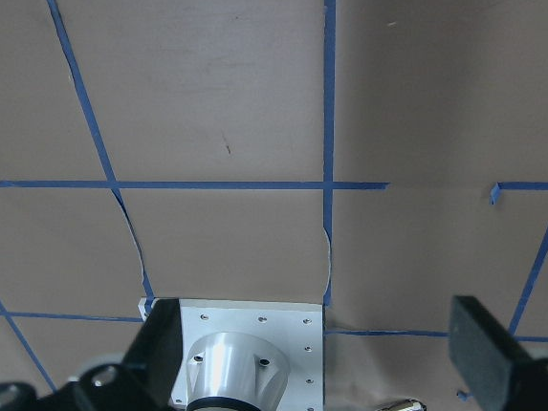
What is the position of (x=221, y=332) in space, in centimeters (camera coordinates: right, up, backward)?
(-7.2, -17.3, -61.7)

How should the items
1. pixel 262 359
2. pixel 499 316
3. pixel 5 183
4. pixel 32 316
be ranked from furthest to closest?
pixel 32 316 > pixel 262 359 > pixel 499 316 > pixel 5 183

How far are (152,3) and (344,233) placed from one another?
303 millimetres

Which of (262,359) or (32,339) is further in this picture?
(32,339)

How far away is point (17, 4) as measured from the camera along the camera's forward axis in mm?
388

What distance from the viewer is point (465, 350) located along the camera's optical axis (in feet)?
0.428

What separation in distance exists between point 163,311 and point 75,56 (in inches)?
14.13

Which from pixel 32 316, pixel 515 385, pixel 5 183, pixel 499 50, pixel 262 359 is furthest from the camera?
pixel 32 316

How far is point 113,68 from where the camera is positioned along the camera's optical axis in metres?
0.415

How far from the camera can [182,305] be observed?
598mm

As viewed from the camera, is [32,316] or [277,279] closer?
[277,279]

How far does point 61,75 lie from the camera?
0.426 metres

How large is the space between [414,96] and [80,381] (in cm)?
37.2

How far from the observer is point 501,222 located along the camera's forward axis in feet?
1.555

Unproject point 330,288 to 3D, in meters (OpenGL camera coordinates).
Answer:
(0.071, -0.104, -0.563)

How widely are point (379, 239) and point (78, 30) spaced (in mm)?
368

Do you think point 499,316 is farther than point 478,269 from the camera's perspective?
Yes

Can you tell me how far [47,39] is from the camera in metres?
0.405

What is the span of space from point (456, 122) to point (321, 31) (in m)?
0.152

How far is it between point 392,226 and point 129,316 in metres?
0.391

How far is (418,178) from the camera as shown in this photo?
1.483 ft

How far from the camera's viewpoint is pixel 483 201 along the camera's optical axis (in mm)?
460

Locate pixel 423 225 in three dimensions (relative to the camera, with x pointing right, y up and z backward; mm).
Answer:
(163, -21, -488)
